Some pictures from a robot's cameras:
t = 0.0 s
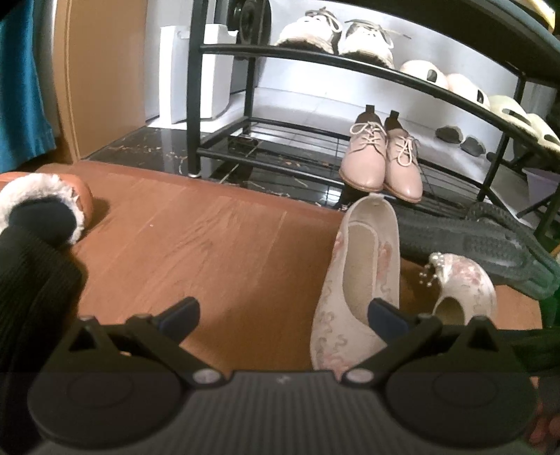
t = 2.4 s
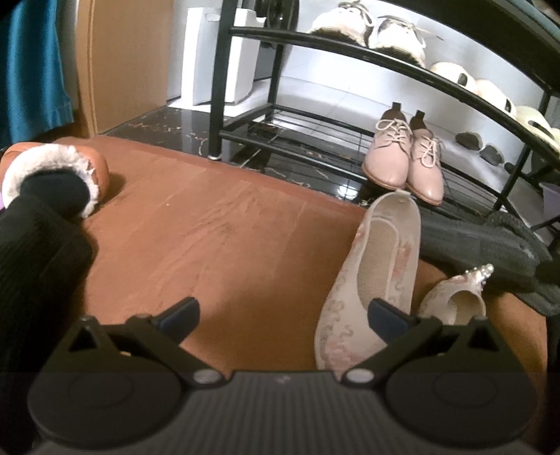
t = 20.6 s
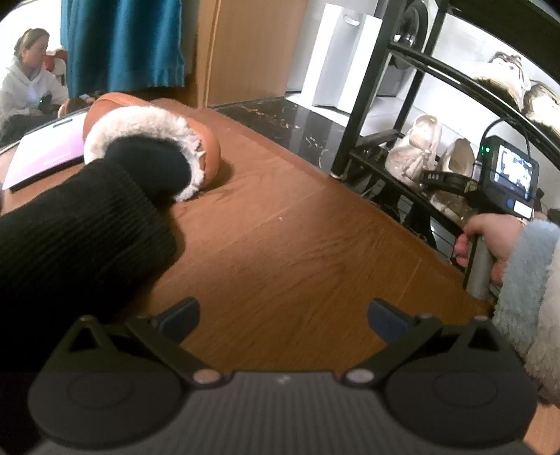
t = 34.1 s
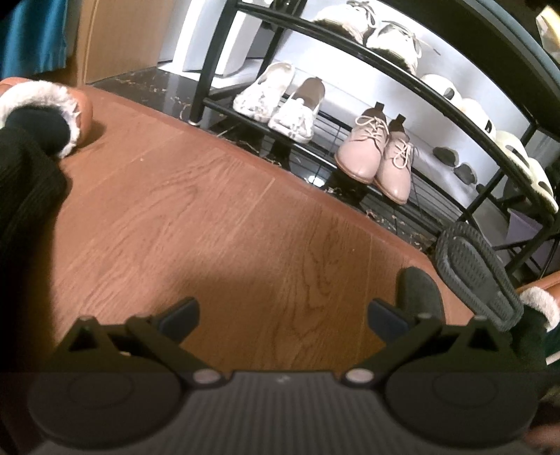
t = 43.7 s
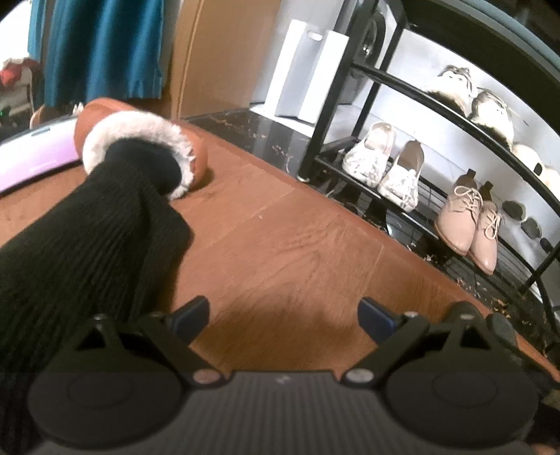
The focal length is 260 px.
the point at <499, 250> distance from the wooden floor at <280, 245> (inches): 29.6
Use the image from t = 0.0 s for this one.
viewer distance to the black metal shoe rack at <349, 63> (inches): 12.0
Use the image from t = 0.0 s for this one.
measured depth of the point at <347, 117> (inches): 44.8
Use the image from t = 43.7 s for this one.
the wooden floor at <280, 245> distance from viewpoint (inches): 13.8
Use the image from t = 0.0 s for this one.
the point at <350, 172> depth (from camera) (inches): 16.2
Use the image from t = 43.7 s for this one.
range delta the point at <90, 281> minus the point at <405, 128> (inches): -53.0
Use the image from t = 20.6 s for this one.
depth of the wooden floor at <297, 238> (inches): 12.5
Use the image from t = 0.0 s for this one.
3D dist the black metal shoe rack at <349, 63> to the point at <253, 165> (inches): 9.2
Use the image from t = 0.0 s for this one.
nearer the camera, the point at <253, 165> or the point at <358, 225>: point at <358, 225>
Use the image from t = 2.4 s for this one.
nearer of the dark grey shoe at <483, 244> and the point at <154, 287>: point at <154, 287>
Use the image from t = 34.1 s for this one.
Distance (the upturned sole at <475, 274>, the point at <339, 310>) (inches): 12.2
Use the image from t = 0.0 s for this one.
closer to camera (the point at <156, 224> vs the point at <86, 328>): point at <86, 328>
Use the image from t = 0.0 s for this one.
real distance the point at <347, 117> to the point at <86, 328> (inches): 51.1
